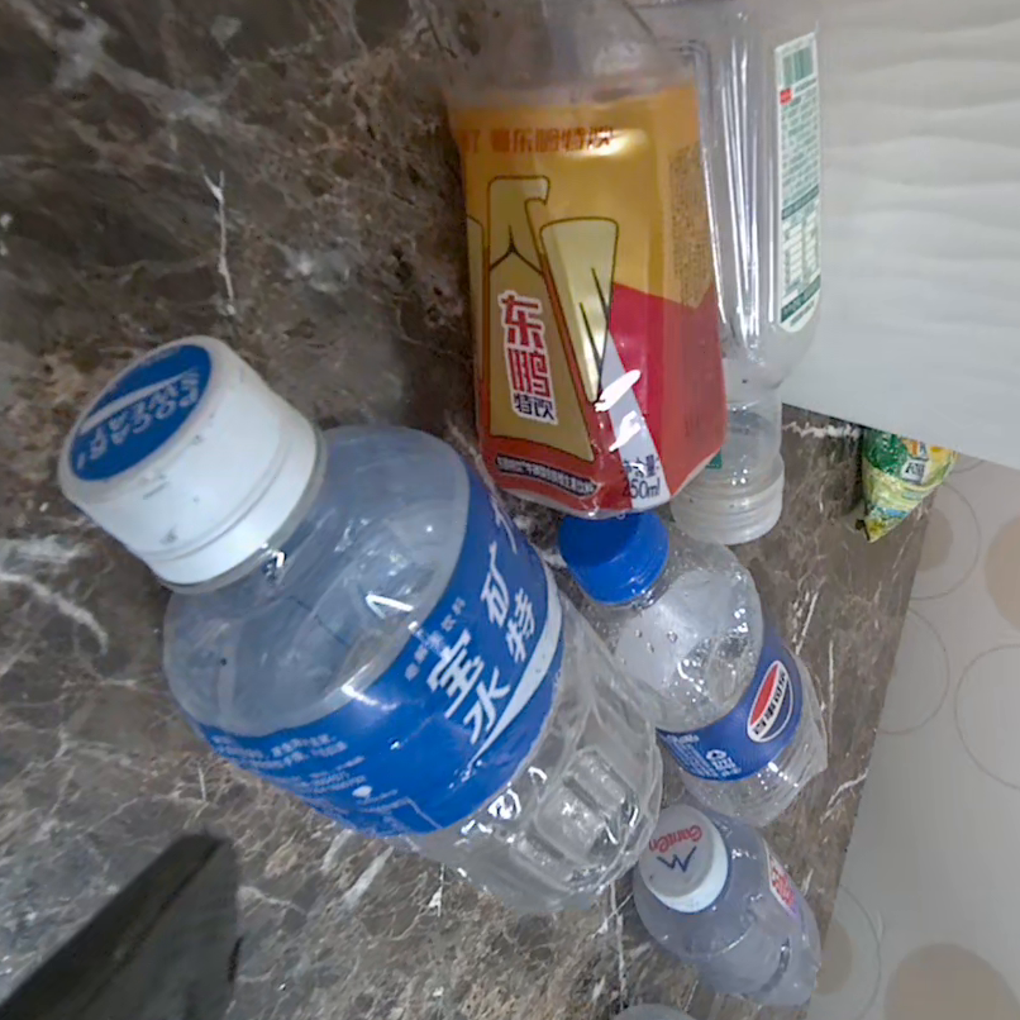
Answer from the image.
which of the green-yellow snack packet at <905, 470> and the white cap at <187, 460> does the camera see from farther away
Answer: The green-yellow snack packet
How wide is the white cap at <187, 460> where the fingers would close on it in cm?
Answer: About 3.5 centimetres
